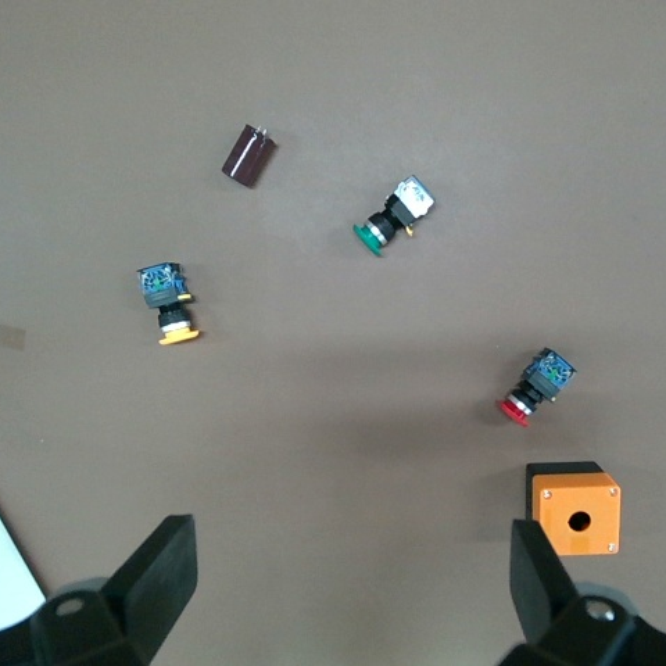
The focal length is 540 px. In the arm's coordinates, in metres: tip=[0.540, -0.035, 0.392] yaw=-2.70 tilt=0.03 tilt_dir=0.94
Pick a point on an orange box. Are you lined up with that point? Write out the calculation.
Orange box: at (573, 498)
Going straight down, the gripper lands at: (389, 343)
Gap right in the picture ≈ 0.177 m
Gap up in the picture ≈ -0.143 m
Picture right, in the arm's axes = (cos(yaw), sin(yaw)) = (cos(-2.70), sin(-2.70)) = (-0.904, -0.427)
Picture up, in the arm's axes = (-sin(yaw), cos(yaw)) = (0.427, -0.904)
Move = gap right × picture right + gap up × picture up = 0.177 × (-0.904, -0.427) + (-0.143) × (0.427, -0.904) = (-0.221, 0.054) m
Target = tip + move = (0.540, -0.035) + (-0.221, 0.054) = (0.319, 0.019) m
Length of the move = √((-0.221)² + 0.054²) = 0.228 m
Lined up (within 0.02 m)? 0.228 ≥ 0.02, so no
